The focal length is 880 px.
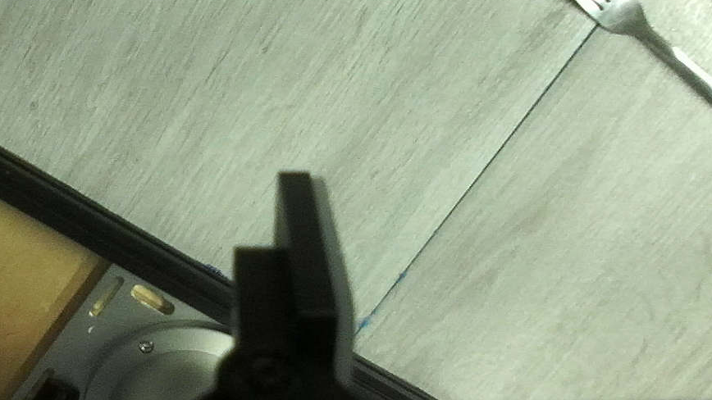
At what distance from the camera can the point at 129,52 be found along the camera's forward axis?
475 millimetres

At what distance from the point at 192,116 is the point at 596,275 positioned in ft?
0.895

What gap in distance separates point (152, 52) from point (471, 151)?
0.195 meters

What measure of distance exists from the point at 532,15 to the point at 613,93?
0.229 feet

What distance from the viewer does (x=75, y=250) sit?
50.6 cm

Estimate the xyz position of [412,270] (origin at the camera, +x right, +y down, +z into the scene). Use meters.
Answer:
(0.033, 0.043, 0.556)

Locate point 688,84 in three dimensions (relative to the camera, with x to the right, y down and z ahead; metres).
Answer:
(0.190, -0.067, 0.551)

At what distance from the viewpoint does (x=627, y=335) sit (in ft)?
1.977

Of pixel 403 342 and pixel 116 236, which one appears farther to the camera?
pixel 403 342

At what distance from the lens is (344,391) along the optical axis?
0.341ft

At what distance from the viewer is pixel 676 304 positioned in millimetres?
602

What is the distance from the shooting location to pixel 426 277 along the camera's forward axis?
0.559 meters

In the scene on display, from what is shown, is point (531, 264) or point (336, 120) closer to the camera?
point (336, 120)

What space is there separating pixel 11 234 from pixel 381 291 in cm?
22.7

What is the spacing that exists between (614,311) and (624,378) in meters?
0.051

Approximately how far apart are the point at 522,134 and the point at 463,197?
0.050 meters

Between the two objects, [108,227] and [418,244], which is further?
[418,244]

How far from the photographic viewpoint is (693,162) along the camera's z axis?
569 mm

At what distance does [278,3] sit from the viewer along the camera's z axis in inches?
19.06

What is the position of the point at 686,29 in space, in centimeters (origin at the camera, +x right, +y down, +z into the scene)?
(18.5, -9.7, 53.9)

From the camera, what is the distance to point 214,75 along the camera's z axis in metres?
0.489
